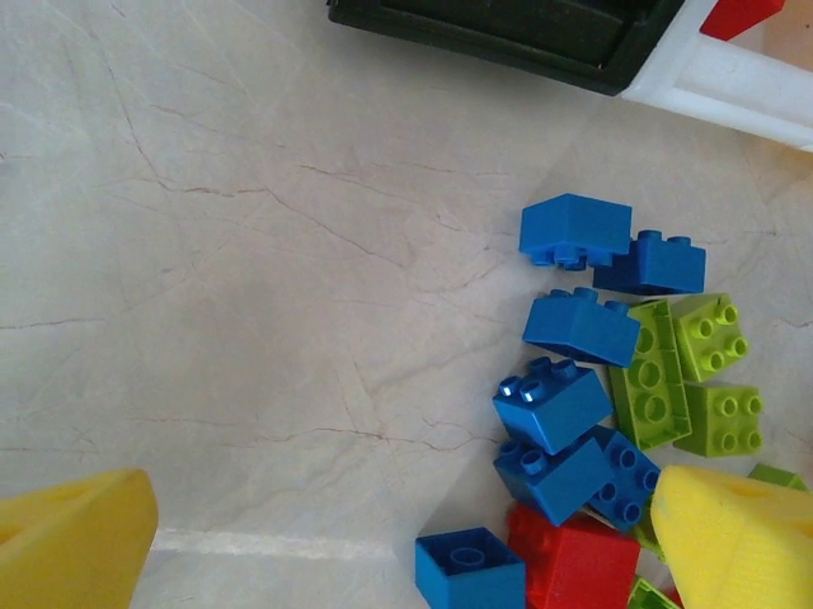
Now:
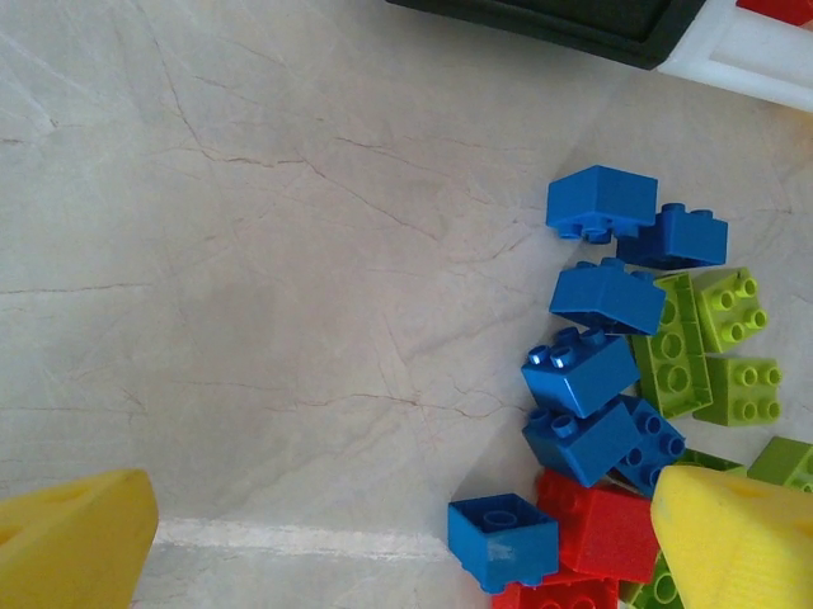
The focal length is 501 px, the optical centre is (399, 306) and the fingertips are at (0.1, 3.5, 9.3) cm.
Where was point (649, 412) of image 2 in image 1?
[624, 446]
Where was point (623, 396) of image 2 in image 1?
[598, 428]
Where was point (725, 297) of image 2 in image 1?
[704, 325]
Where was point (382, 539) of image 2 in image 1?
[347, 576]
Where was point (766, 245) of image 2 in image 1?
[750, 268]
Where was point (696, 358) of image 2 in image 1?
[675, 387]
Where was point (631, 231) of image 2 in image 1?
[605, 260]
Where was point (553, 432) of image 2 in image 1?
[522, 468]
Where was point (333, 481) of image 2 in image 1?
[295, 517]
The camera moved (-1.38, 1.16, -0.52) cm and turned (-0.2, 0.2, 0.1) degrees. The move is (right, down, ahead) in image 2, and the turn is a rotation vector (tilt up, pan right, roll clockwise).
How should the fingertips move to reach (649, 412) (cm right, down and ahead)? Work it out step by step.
Match in image 1: (624, 446)
Lens distortion: small
Without the rotation = (624, 446) rotated by (0.2, -0.2, -0.1) degrees = (622, 444)
Disparity in y = 444 - 412 = 32 px
Pixels from centre = 444 - 306 = 138 px
Depth = (focal length * move down - pixels from centre * move ahead) / disparity = (501 * 1.16 - 138 * (-0.52)) / 32 = (581.16 - (-71.76)) / 32 = 652.92 / 32 = 20.4 cm
Right of the camera = (x - centre x) * depth / focal length = (649 - 399) * 20.4 / 501 = 10.2 cm
Down from the camera = (y - centre y) * depth / focal length = (412 - 306) * 20.4 / 501 = 4.3 cm
From the fingertips = (right, down, depth) - fingertips = (10.2, 4.3, 20.4) - (0.1, 3.5, 9.3) = (10.1, 0.8, 11.1) cm
Between the fingers? no
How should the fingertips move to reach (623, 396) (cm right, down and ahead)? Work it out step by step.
Match in image 1: (598, 428)
Lens distortion: small
Without the rotation = (598, 428) rotated by (0.2, -0.2, -0.1) degrees = (596, 426)
Disparity in y = 426 - 396 = 30 px
Pixels from centre = 426 - 306 = 120 px
Depth = (focal length * move down - pixels from centre * move ahead) / disparity = (501 * 1.16 - 120 * (-0.52)) / 30 = (581.16 - (-62.4)) / 30 = 643.56 / 30 = 21.5 cm
Right of the camera = (x - centre x) * depth / focal length = (623 - 399) * 21.5 / 501 = 9.6 cm
Down from the camera = (y - centre y) * depth / focal length = (396 - 306) * 21.5 / 501 = 3.9 cm
From the fingertips = (right, down, depth) - fingertips = (9.6, 3.9, 21.5) - (0.1, 3.5, 9.3) = (9.5, 0.4, 12.2) cm
Between the fingers? no
